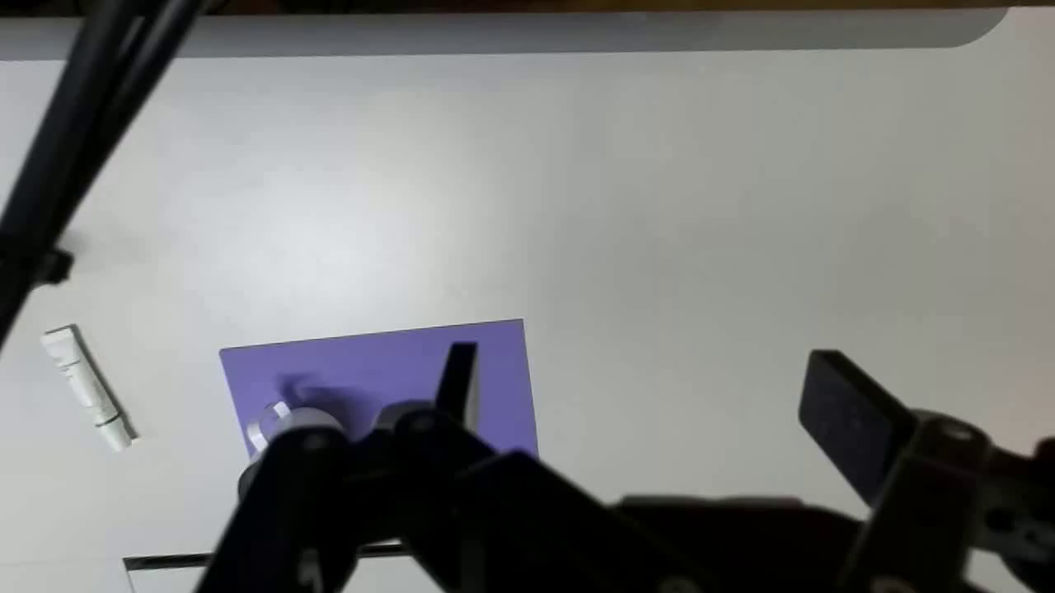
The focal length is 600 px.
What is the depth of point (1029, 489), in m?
0.110
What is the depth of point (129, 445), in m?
0.670
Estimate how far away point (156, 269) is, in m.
0.603
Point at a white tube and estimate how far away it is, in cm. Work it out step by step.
Location: (87, 387)
Edge pixels: (55, 330), (119, 449)
Size in the image = √((119 - 55)² + (449 - 330)²) = 135 px
Actual size ≈ 14.5 cm
Depth = focal length × actual size / size in the image = 600 × 14.5 / 135 = 64.4 cm
